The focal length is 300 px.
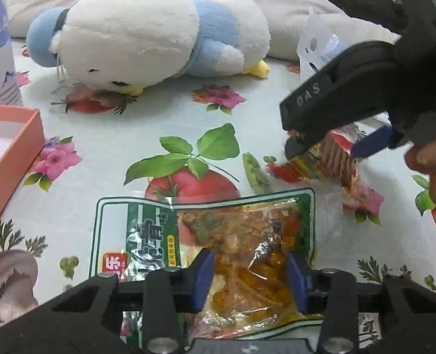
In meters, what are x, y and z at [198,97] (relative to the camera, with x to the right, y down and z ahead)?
(-0.022, -0.083, 0.304)

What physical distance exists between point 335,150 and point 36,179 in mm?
246

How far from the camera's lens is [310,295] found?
0.091m

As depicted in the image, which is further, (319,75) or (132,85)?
(132,85)

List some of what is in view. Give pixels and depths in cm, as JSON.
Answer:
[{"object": "green-edged snack pouch", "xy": [246, 270], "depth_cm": 16.4}, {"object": "flowered tablecloth", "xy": [157, 125], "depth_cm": 26.0}]

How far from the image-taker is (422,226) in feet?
0.733

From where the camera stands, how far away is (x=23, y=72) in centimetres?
30.5

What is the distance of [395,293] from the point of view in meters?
0.074

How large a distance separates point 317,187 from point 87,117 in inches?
8.41

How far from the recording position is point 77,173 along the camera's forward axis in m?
0.206

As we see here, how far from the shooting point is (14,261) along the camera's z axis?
0.486ft

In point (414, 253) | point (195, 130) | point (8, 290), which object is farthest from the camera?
point (195, 130)

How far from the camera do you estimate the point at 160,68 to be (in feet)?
0.827

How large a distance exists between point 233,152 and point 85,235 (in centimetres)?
13.6

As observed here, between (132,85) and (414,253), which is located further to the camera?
(132,85)

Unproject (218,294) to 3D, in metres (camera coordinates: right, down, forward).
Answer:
(-0.001, 0.065, 0.156)

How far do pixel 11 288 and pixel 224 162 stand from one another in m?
0.181

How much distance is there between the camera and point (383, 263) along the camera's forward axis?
18.9cm
